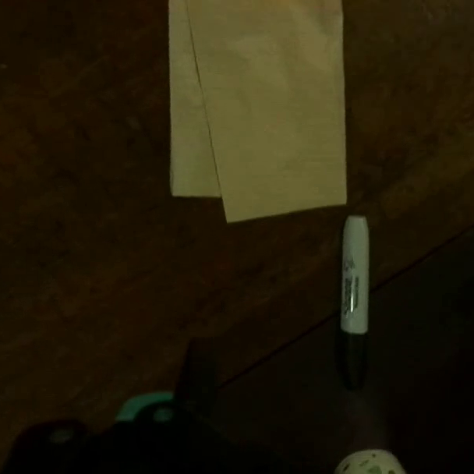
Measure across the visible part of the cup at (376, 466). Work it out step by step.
Physical size: about 5.6 cm
Endpoints: (334, 472), (401, 464)
Apparent size = sqrt((401 - 334)^2 + (472 - 464)^2) = 67 px
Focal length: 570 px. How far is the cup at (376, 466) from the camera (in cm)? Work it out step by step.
Distance = focal length * physical size / apparent size = 570 * 5.6 / 67 = 47.6 cm
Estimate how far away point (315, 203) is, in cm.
40.4
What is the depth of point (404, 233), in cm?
41.6
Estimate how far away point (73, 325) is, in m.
0.426
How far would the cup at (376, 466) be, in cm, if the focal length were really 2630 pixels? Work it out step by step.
Distance = focal length * physical size / apparent size = 2630 * 5.6 / 67 = 219.8 cm
